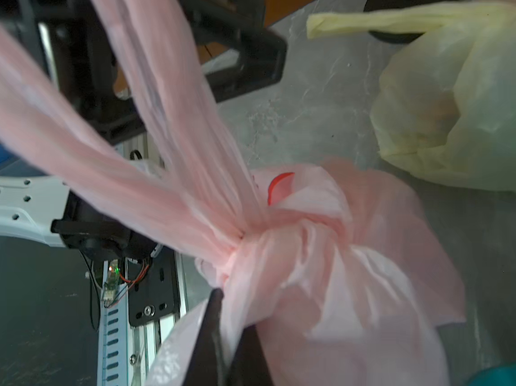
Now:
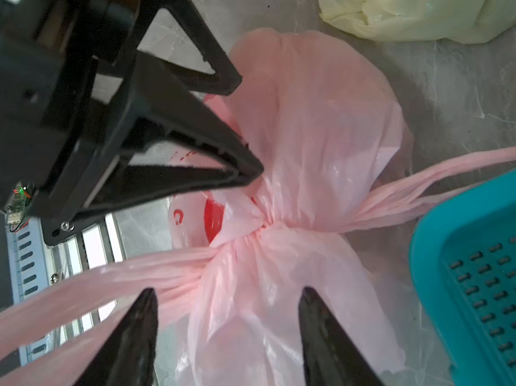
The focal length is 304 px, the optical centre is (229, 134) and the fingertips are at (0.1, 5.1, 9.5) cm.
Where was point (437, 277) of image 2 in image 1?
out of view
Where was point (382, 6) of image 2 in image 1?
[434, 157]
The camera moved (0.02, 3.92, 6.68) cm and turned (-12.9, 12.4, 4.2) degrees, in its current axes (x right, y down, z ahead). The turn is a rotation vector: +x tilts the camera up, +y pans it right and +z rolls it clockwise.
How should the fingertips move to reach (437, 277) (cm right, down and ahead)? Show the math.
Same point in image 1: out of view, so can't triangulate
Estimated depth ≈ 16.0 cm
Right of the camera ≈ 11.0 cm
Down from the camera ≈ 7.0 cm
Offset = (right, down, depth) − fingertips = (11.0, 7.0, 16.0) − (0.1, 5.1, 9.5) = (10.9, 1.9, 6.5) cm
Between the fingers? no
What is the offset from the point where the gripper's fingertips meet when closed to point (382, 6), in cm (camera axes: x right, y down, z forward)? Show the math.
Same point in image 1: (434, 157)
Lens distortion: small, but non-square pixels can throw off triangulation
Estimated depth ≈ 24.9 cm
Right of the camera ≈ 12.6 cm
Down from the camera ≈ -9.8 cm
Offset = (right, down, depth) − fingertips = (12.6, -9.8, 24.9) − (0.1, 5.1, 9.5) = (12.5, -14.9, 15.4) cm
Between the fingers? no
